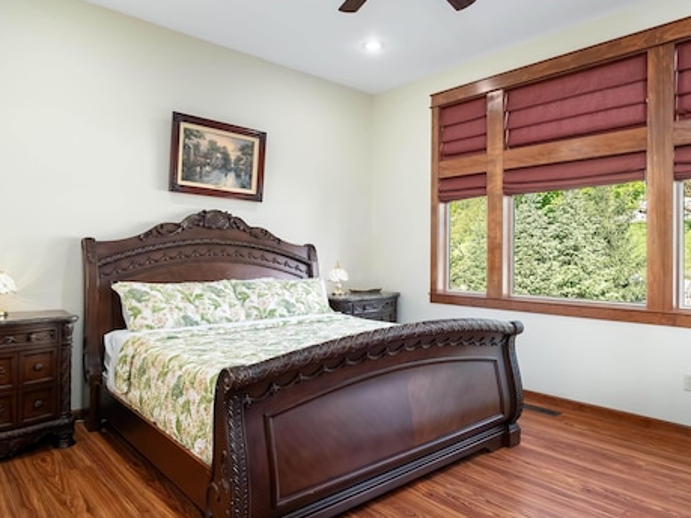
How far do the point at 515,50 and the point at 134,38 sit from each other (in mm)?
3193

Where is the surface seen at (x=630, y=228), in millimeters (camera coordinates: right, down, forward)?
(2194, -239, 3639)

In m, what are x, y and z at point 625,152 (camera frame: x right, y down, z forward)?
(2.12, -0.80, 3.56)

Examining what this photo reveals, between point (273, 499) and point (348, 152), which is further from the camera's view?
point (348, 152)

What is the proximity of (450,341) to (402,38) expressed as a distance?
2.69m

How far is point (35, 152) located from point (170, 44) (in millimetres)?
1397

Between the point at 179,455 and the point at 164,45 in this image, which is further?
the point at 164,45

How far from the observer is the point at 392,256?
529 centimetres

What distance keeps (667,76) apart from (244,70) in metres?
3.42

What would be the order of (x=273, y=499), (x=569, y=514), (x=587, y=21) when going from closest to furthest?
(x=273, y=499) < (x=569, y=514) < (x=587, y=21)

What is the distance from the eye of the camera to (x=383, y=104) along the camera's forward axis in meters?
5.42

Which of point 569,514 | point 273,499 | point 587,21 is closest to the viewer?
point 273,499

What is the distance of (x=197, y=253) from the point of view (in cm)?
401

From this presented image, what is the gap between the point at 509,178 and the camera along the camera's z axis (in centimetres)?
426

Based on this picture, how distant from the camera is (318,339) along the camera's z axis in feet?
9.93

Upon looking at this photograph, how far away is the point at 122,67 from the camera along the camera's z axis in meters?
3.72

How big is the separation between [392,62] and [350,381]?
134 inches

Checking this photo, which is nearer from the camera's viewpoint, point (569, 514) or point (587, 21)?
point (569, 514)

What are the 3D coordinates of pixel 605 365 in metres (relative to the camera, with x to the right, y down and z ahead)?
(2.00, 0.81, 3.65)

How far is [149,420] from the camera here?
2579mm

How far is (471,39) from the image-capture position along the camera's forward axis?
405 centimetres

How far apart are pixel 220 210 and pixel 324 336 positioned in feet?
5.77

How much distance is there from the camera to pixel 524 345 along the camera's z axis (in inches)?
164
